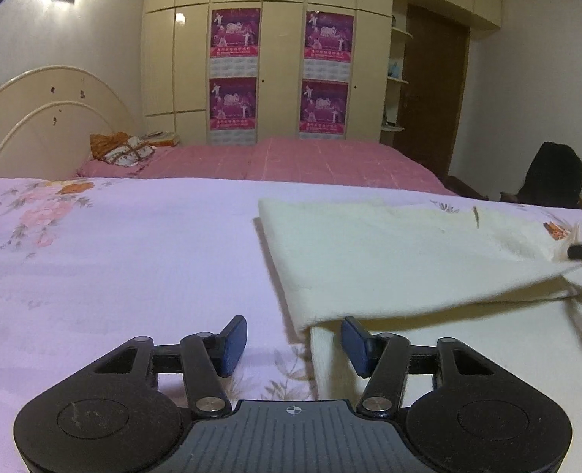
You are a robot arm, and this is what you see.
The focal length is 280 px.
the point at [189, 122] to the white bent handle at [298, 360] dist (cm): Not in this picture
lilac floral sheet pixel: [123, 257]
